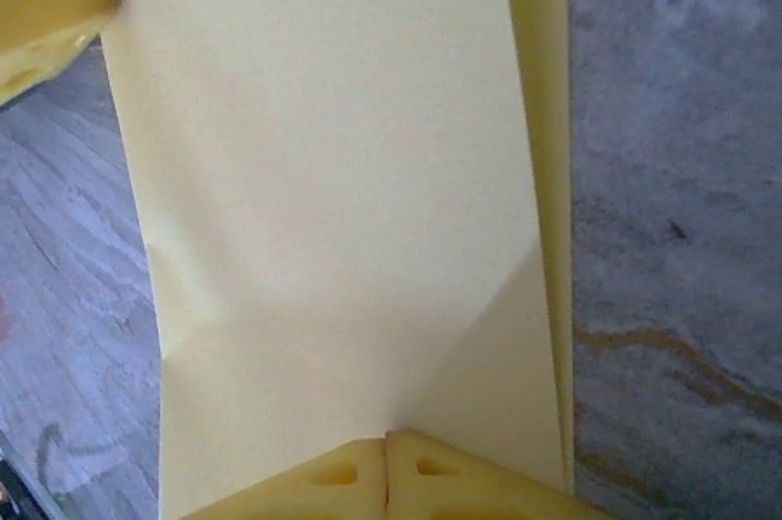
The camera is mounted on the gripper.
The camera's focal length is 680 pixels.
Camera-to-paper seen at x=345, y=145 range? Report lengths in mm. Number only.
79
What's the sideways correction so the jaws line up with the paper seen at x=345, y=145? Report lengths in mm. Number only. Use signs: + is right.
-5
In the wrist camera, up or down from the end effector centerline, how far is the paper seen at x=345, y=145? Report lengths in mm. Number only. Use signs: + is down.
-45
